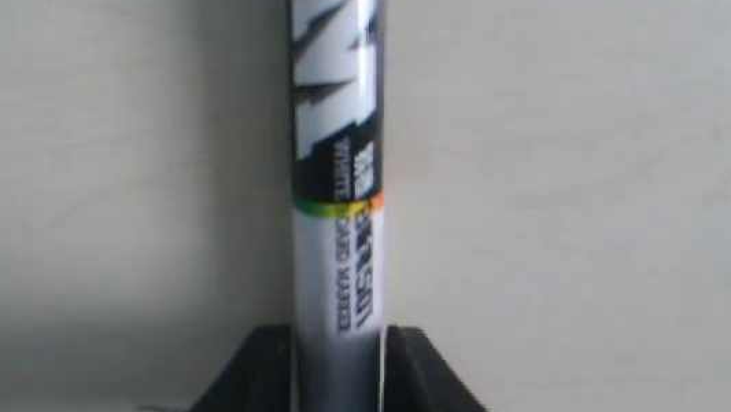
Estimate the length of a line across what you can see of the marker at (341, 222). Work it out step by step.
Actual size ≈ 1.3 cm
Opposite edges: (294, 222), (383, 222)
Size in the image = 383 − 294 = 89 px
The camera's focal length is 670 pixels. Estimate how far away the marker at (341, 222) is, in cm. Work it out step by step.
Depth = focal length × actual size ÷ size in the image = 670 × 1.3 ÷ 89 = 9.8 cm
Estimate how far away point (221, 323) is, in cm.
12.4
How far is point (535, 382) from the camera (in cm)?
13.4
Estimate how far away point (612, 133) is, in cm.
11.7
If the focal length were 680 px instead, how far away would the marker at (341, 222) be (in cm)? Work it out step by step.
Depth = focal length × actual size ÷ size in the image = 680 × 1.3 ÷ 89 = 9.9 cm
